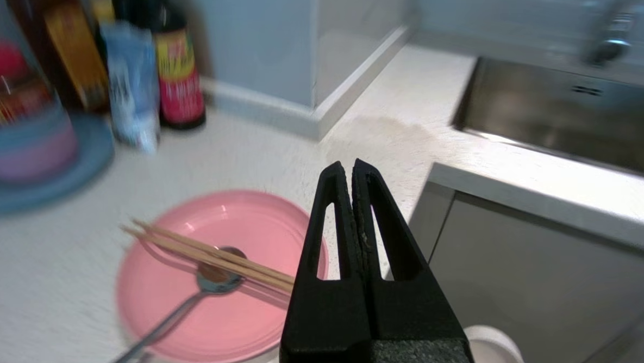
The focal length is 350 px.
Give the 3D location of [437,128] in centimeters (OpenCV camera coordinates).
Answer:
(18.2, -8.3, 56.4)

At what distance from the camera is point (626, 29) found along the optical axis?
2.554ft

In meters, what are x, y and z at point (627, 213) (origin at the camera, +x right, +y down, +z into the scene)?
(0.377, 0.039, 0.438)

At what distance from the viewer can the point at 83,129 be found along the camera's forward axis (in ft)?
1.598

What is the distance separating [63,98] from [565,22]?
1.056 metres

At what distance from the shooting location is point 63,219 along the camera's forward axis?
1.279ft

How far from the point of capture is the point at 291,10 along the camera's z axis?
0.460 meters

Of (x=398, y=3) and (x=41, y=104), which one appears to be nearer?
(x=41, y=104)

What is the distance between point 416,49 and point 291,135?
18.88 inches

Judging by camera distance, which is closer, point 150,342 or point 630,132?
point 150,342

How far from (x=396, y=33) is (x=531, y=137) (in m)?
0.430

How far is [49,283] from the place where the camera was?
32.7cm

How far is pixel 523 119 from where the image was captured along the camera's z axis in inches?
35.03

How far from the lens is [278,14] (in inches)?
18.59

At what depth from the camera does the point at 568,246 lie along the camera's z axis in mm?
523

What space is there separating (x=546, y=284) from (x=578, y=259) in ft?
0.255

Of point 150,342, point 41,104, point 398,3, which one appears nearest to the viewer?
point 150,342

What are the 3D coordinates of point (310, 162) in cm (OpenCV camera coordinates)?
(-1.8, -2.5, 49.0)

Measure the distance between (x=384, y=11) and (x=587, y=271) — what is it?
56.8 centimetres

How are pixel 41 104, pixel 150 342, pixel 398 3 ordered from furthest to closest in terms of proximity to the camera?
pixel 398 3, pixel 41 104, pixel 150 342

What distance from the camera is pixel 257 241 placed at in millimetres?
371

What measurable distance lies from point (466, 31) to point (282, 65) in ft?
2.204

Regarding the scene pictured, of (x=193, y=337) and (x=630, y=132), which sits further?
(x=630, y=132)
